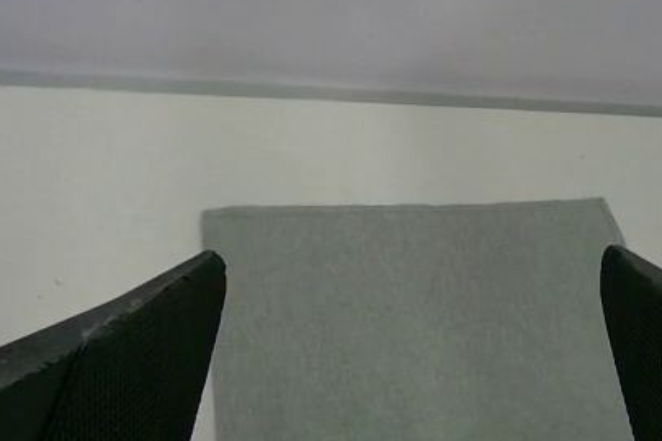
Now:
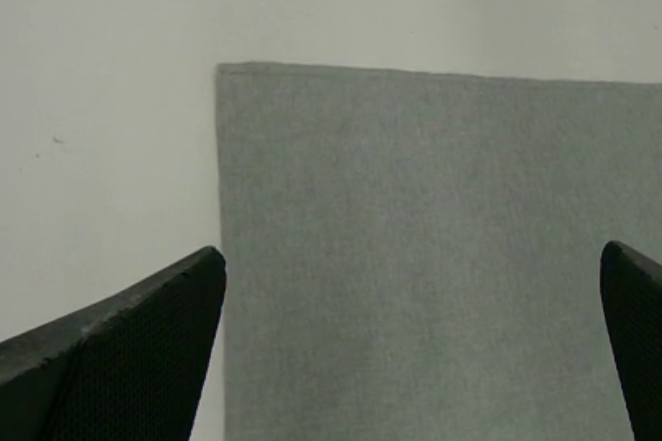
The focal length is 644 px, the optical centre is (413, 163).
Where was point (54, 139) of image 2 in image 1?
[62, 285]
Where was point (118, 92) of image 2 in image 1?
[117, 240]
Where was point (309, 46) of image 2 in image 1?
[282, 190]
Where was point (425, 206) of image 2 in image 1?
[391, 321]
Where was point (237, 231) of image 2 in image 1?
[225, 356]
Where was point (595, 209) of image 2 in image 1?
[543, 313]
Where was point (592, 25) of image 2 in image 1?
[525, 154]
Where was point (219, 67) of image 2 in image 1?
[204, 213]
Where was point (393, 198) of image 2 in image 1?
[362, 316]
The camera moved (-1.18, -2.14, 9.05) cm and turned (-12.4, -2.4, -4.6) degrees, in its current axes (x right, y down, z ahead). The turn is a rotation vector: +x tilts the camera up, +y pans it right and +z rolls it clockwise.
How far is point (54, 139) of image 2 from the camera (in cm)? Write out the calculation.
Same point in image 1: (62, 285)
Lens distortion: small
With the camera's turn undone = (62, 285) rotated by (12.4, 2.4, 4.6) degrees = (98, 117)
Parallax in x = 98 - 54 = 44 px
Pixels from centre = 98 - 413 = -315 px
Depth = (focal length × move right - pixels from centre × move ahead) / parallax = (644 × (-1.18) - (-315) × 9.05) / 44 = (-759.92 - (-2850.75)) / 44 = 2090.83 / 44 = 47.5 cm
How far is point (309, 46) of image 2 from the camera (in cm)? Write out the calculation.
Same point in image 1: (282, 190)
Lens distortion: small
With the camera's turn undone = (282, 190) rotated by (12.4, 2.4, 4.6) degrees = (312, 40)
Parallax in y = 40 - 46 = -6 px, too small to triangulate
Depth ≈ 58.3 cm
